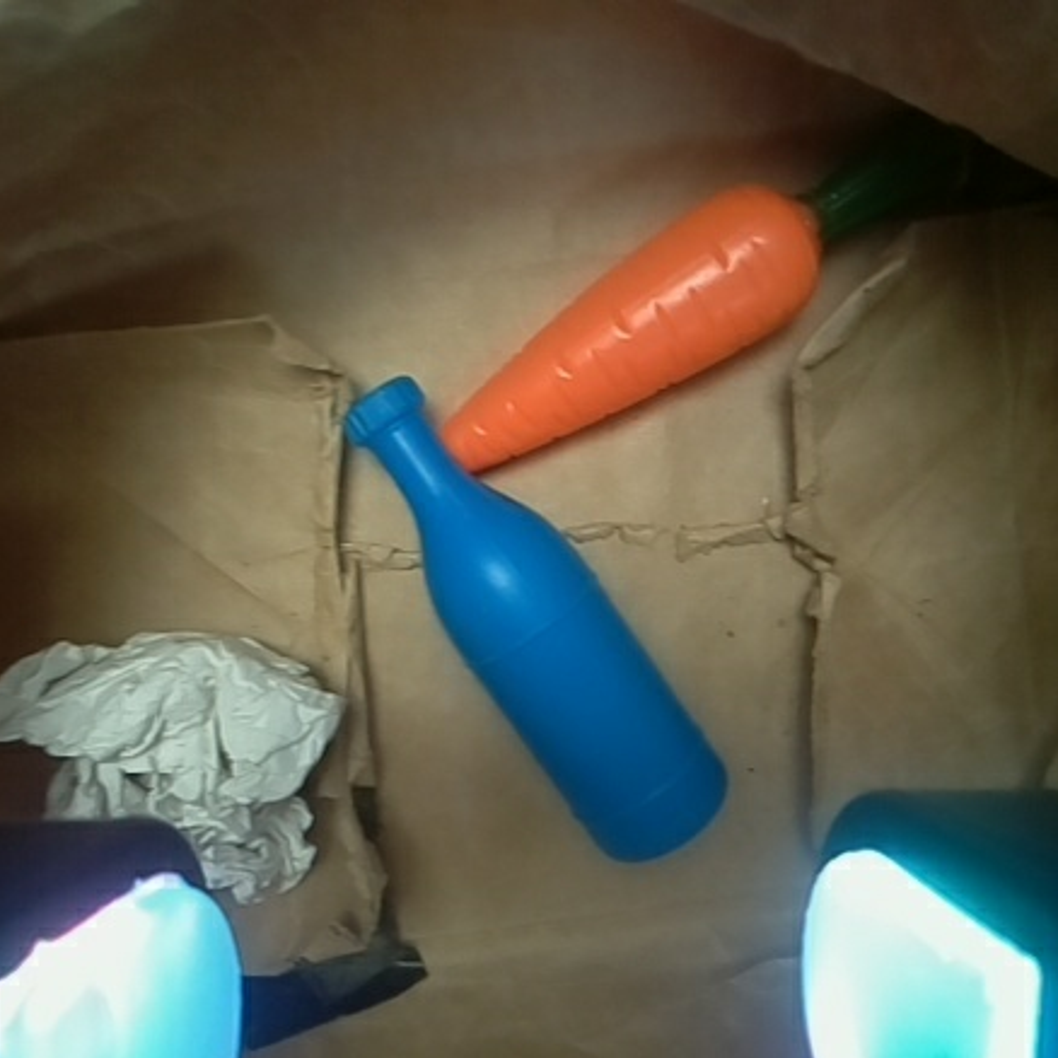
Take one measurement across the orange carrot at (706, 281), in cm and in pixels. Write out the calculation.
True span ≈ 2.8 cm
Edges: (669, 225), (750, 346)
Span in pixels = √((750 − 669)² + (346 − 225)²) = 146 px
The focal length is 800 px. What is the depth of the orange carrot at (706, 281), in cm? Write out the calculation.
Depth = focal length × true span ÷ span in pixels = 800 × 2.8 ÷ 146 = 15.3 cm
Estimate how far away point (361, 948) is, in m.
0.186
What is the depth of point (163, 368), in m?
0.173
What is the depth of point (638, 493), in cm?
18.0
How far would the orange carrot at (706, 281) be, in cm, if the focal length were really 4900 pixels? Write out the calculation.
Depth = focal length × true span ÷ span in pixels = 4900 × 2.8 ÷ 146 = 94.0 cm
